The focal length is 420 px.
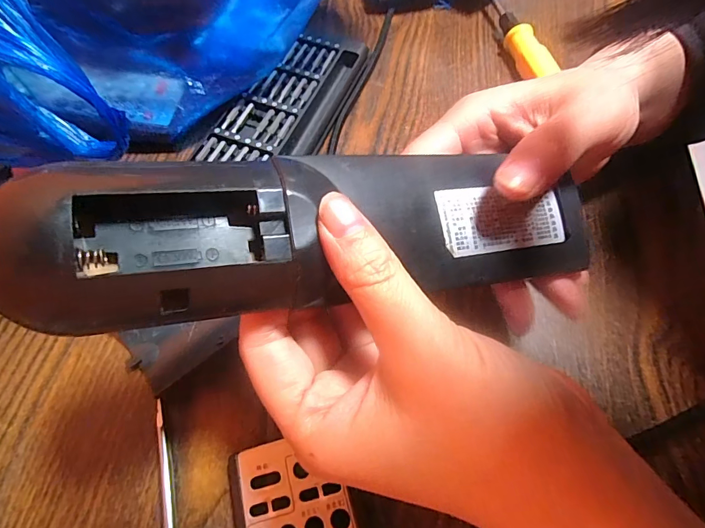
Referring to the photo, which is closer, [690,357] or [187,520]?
[187,520]

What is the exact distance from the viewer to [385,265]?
0.372 feet

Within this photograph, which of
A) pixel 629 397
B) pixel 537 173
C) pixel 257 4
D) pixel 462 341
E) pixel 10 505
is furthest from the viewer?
pixel 257 4

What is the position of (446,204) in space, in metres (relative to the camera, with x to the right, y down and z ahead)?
(0.032, -0.021, 0.147)

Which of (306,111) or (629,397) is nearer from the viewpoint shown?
(629,397)

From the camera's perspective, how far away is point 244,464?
6.48 inches

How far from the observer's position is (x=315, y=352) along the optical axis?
0.138m

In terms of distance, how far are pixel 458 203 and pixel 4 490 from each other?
0.693 feet

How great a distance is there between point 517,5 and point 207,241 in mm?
360

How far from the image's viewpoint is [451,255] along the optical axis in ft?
0.472

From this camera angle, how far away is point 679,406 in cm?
19.8

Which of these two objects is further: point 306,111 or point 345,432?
point 306,111

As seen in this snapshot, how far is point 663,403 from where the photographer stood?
0.200m

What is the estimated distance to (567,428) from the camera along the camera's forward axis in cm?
10.5

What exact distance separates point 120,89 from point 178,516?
0.786 feet

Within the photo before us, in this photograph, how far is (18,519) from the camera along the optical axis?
0.516ft

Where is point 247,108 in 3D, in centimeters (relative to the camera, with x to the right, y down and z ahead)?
(-6.6, -9.8, 25.7)

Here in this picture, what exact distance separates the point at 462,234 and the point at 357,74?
190mm

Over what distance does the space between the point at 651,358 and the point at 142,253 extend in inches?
9.09

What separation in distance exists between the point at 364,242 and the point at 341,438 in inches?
2.14

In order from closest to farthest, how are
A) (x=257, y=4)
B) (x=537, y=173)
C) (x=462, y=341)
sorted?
(x=462, y=341), (x=537, y=173), (x=257, y=4)

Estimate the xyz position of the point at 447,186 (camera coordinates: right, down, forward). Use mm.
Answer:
(33, -27, 149)

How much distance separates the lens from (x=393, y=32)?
325 millimetres
